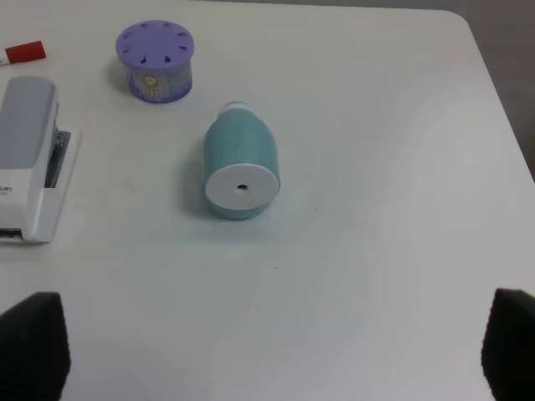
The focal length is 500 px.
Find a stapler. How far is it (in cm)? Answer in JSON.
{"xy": [38, 152], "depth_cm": 39.7}
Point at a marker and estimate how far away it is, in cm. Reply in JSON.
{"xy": [28, 52], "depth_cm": 54.6}
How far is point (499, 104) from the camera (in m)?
0.55
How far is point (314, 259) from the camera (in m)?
0.42
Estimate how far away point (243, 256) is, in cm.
42.2
